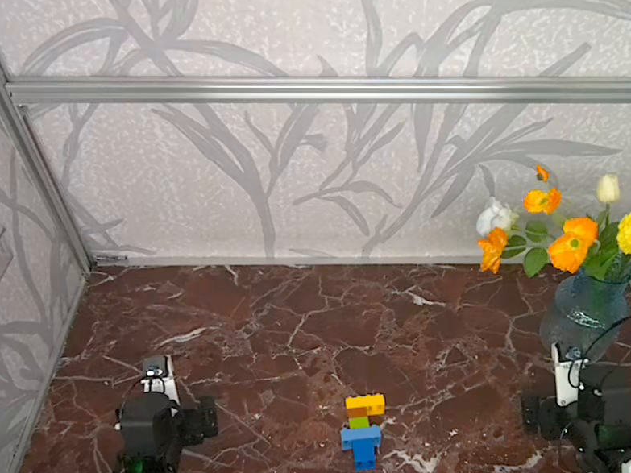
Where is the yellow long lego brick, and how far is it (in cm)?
(372, 404), 99.4 cm
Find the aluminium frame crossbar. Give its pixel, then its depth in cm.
(581, 89), 98.0 cm
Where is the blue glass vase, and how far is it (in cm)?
(583, 315), 99.4 cm
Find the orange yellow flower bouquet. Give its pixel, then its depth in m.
(605, 247), 0.889 m
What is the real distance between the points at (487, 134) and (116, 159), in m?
0.674
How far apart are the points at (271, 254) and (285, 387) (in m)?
0.341
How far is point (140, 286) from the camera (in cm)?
119.3
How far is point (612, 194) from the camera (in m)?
0.945
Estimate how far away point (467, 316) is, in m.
1.146
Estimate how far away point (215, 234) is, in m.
1.231
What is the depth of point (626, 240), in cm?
83.3
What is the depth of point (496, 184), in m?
1.141
